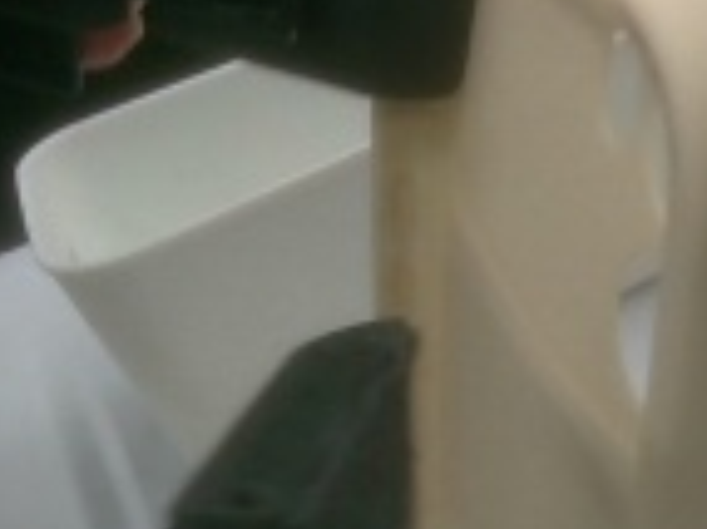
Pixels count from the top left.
Checking the spot at pixel (348, 56) against the spot at pixel (185, 269), the one with less depth is the spot at pixel (348, 56).
When the spot at pixel (126, 412) and the spot at pixel (417, 210) are compared by distance to the camera, the closer is the spot at pixel (417, 210).
The picture puts the spot at pixel (249, 185) at a depth of 39.4 centimetres.
The estimated depth of the spot at pixel (422, 81) from the camera is 13.9 centimetres.
From the spot at pixel (234, 66) to the spot at pixel (422, 81) it is 24.9 centimetres.
From where the picture was taken, the spot at pixel (234, 66) is about 37.9 centimetres away.
The segment joining the spot at pixel (417, 210) and the spot at pixel (126, 412) has a length of 26.2 centimetres.
